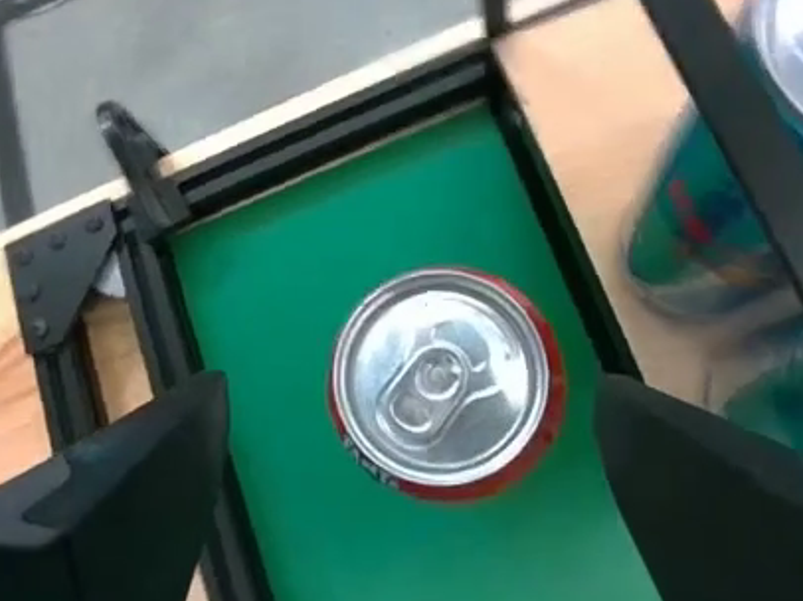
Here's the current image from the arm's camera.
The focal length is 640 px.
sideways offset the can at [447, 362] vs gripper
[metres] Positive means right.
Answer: +0.013
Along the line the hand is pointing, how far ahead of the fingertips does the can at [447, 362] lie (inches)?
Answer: 1.9
